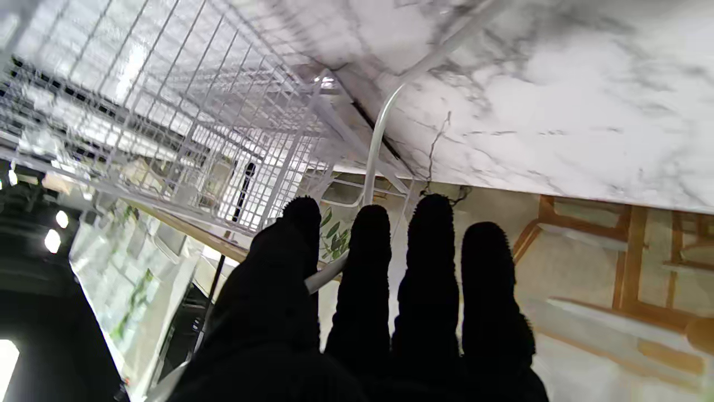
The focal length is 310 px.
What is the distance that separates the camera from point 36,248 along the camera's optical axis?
3.866 meters

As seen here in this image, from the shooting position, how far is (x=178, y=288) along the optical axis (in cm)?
141.2

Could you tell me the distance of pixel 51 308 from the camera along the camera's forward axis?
3876 millimetres

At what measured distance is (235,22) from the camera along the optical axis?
10.02 inches

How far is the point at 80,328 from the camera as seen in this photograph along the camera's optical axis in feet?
12.495

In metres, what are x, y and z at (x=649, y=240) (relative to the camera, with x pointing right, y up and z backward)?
(0.448, -0.041, -0.450)

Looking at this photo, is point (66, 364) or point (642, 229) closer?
point (642, 229)

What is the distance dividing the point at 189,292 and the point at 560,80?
156.6 cm

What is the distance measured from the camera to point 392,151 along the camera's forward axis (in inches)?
15.91

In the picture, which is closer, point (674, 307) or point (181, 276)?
point (674, 307)

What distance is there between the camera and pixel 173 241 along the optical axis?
5.270 feet

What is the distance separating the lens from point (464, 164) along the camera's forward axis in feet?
1.200

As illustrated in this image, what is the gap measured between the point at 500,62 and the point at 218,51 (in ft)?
0.880

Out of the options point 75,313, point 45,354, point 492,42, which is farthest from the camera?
point 75,313

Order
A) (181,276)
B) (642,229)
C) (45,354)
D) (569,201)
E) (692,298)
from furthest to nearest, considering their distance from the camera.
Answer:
1. (45,354)
2. (181,276)
3. (569,201)
4. (642,229)
5. (692,298)

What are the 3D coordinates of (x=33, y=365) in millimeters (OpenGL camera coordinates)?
(-3478, -1662, -3262)

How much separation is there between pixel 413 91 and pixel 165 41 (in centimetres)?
28.1

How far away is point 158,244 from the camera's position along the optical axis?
171.8 cm

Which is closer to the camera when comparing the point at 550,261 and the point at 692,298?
the point at 692,298

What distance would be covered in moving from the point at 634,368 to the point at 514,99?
422 millimetres

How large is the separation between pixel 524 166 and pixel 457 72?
153mm

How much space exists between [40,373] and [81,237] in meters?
1.785

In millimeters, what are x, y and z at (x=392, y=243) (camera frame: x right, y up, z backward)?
(98, -70, -712)
